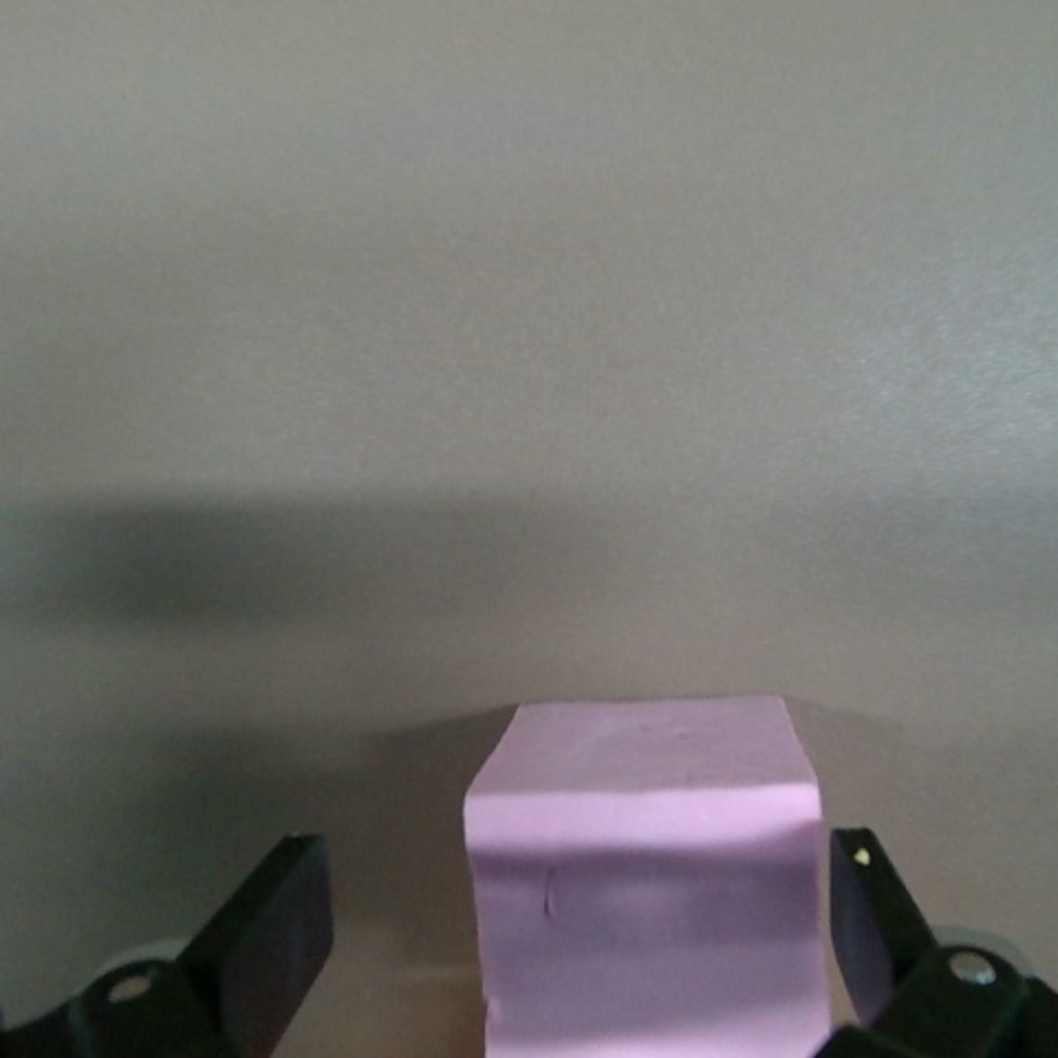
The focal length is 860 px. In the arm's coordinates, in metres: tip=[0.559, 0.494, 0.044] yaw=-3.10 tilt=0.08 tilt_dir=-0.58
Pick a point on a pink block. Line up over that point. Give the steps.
Pink block: at (649, 869)
Spot straight below the gripper: (581, 842)
Offset right in the image ~ 0.013 m
Offset up in the image ~ 0.003 m
Image right, in the arm's axes = (cos(yaw), sin(yaw)) = (cos(-3.10), sin(-3.10)) = (-0.999, -0.042)
Image up, in the arm's axes = (-sin(yaw), cos(yaw)) = (0.042, -0.999)
Move = offset right * image right + offset up * image up = 0.013 * (-0.999, -0.042) + 0.003 * (0.042, -0.999) = (-0.013, -0.004) m
New position = tip + move = (0.559, 0.494) + (-0.013, -0.004) = (0.546, 0.490) m
Length of the move = sqrt((-0.013)**2 + (-0.004)**2) = 0.014 m
Lined up before moving (within 0.02 m)? 0.014 < 0.02, so yes
